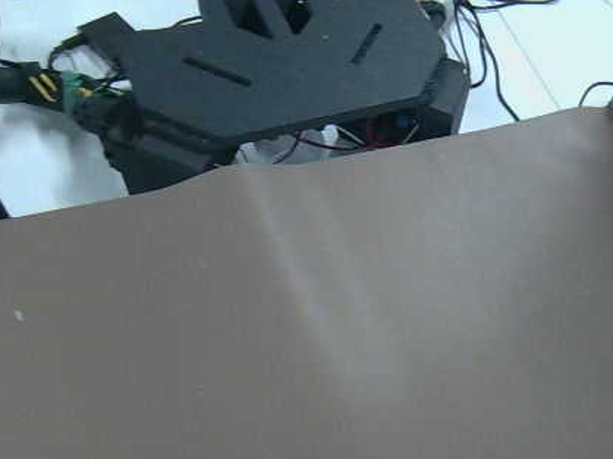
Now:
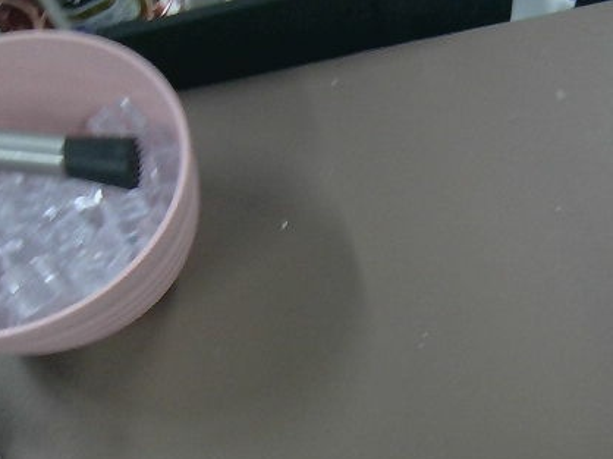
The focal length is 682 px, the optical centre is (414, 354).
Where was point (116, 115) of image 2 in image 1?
out of view
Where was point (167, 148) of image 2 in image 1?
out of view
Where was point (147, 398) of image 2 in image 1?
out of view
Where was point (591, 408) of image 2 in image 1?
out of view
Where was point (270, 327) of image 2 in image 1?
out of view
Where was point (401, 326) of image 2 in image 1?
out of view
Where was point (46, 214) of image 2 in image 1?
out of view
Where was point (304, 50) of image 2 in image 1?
out of view
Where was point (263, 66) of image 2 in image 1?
out of view
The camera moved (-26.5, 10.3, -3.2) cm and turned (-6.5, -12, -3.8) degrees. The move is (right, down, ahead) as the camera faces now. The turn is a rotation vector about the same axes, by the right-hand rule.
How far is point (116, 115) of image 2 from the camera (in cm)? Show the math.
In image 1: out of view, so can't triangulate
Depth ≈ 41.1 cm
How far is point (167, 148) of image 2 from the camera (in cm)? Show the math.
In image 1: out of view, so can't triangulate
Depth ≈ 39.5 cm
